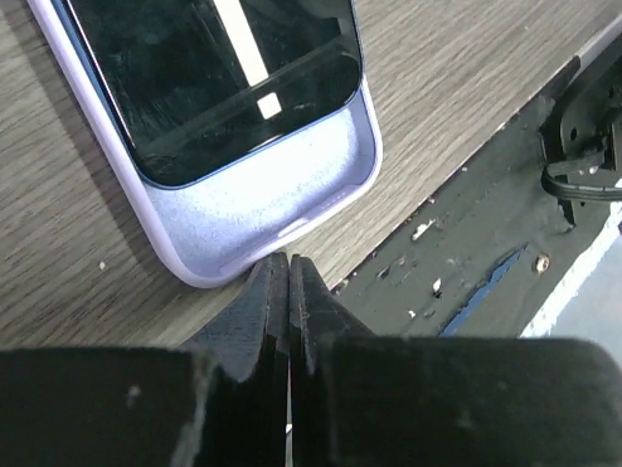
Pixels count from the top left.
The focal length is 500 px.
How far off is the phone at (197,32) from whoever took this picture (centimetres)? Return JSON.

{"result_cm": 11.3}

the case at (272,207) or the spot at pixel (599,161) nearer to camera
Return JSON.

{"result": "case at (272,207)"}

Distance from camera: which is greater, the spot at pixel (385,92) or the spot at pixel (61,49)? Return JSON.

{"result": "spot at pixel (385,92)"}

